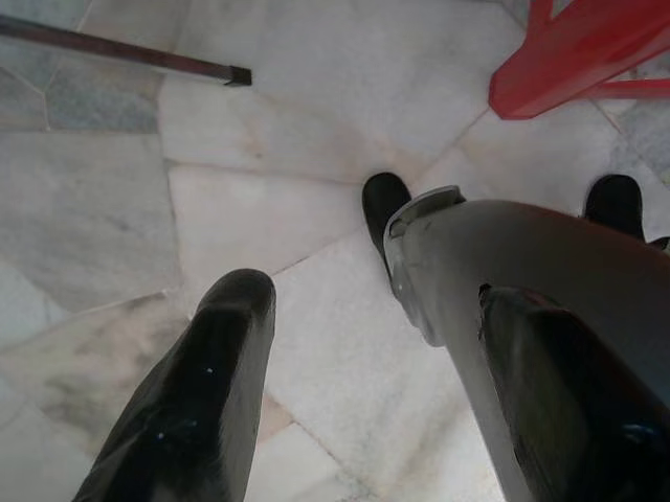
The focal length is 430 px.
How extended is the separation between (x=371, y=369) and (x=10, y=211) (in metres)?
0.607

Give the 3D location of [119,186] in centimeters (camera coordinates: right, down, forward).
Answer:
(-33.2, -9.4, 63.3)

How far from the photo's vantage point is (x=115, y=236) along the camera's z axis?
64.6cm

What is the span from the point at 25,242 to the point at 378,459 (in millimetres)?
654

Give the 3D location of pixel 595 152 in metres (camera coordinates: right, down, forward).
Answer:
(0.359, -0.137, 0.598)

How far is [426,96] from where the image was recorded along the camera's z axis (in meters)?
0.595

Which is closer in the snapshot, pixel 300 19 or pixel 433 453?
pixel 300 19

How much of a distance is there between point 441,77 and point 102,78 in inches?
19.10

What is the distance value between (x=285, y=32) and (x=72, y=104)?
1.077ft

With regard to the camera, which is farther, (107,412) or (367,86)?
(107,412)

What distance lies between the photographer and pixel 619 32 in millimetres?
340

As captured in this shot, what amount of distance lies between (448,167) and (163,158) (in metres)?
0.416

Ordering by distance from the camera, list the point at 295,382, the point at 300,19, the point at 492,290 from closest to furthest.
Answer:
1. the point at 492,290
2. the point at 300,19
3. the point at 295,382

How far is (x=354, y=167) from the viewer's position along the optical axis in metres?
0.616

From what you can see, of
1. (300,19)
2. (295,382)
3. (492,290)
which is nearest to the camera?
(492,290)

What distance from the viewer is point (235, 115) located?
610 mm

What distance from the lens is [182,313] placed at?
66.0cm

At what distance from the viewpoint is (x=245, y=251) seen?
64.0cm

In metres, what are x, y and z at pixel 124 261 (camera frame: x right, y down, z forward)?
(-0.334, 0.020, 0.651)

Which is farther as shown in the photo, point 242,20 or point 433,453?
point 433,453

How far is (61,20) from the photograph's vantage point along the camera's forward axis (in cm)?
59.8

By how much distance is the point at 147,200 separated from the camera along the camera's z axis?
63.5cm

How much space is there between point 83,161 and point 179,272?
0.217 meters
